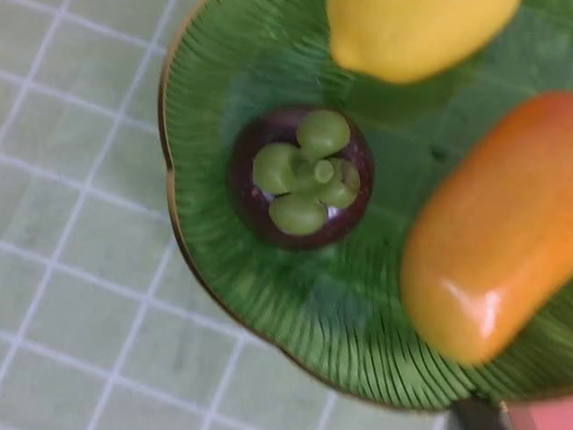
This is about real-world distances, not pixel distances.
distance pixel x=111, y=323 and pixel x=225, y=25
Answer in a sentence.
The vector from pixel x=111, y=323 to pixel x=225, y=25 has a length of 14.6 centimeters.
Estimate the distance from the camera to pixel x=225, y=25. Answer in a sentence.
Pixel x=225, y=25 has a depth from the camera of 36.5 centimeters.
Could you estimate how far pixel x=277, y=239 is from the camera? Answer in a sentence.
Relative to the camera, pixel x=277, y=239 sits at a depth of 33.2 centimeters.
At what distance from the camera does pixel x=443, y=174 appear? Answer in a sentence.
The z-distance from the camera to pixel x=443, y=174 is 37.5 centimeters.
